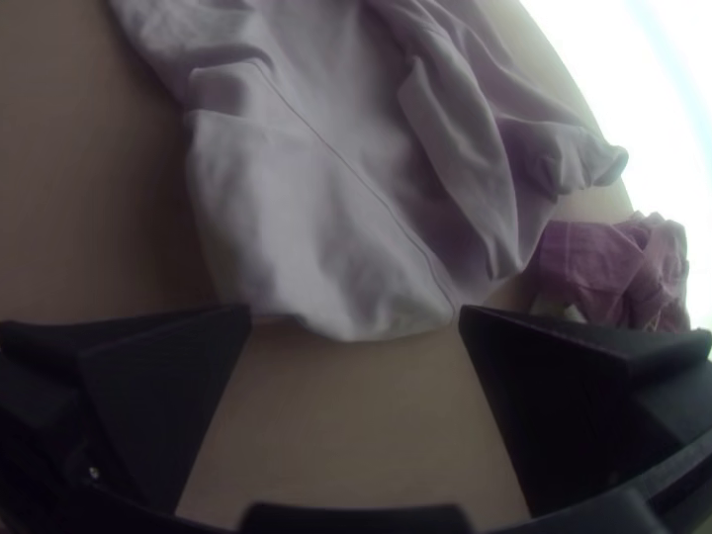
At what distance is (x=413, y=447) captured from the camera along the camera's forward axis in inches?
7.83

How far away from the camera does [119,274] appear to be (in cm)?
14.7

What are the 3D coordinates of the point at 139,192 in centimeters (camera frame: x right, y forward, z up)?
(-11.8, 15.5, 3.7)

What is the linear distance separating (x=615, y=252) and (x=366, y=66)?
0.235m

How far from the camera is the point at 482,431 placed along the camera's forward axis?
22.0 centimetres

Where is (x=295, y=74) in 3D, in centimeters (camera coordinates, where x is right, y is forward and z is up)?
(-4.1, 19.4, 12.5)

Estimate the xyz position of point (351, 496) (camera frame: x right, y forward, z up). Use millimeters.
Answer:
(-3, 179, -147)

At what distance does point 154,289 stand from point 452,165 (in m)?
0.184

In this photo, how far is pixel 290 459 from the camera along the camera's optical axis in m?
0.170

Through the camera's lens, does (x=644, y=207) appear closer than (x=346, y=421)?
No

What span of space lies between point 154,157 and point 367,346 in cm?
16.4

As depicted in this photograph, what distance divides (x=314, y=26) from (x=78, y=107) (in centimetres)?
18.0

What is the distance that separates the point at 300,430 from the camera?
174mm

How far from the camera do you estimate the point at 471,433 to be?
216mm

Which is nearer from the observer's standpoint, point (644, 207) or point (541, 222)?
point (541, 222)

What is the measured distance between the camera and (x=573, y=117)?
225mm

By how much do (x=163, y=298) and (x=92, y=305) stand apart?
43 mm

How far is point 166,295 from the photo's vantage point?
0.157 metres

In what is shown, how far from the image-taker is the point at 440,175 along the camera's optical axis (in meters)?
0.198

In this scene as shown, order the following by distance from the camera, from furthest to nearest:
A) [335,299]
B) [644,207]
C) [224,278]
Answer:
[644,207] > [335,299] > [224,278]

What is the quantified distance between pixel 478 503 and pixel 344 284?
22.2cm

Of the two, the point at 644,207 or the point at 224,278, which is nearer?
the point at 224,278

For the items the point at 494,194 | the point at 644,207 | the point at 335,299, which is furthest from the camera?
the point at 644,207
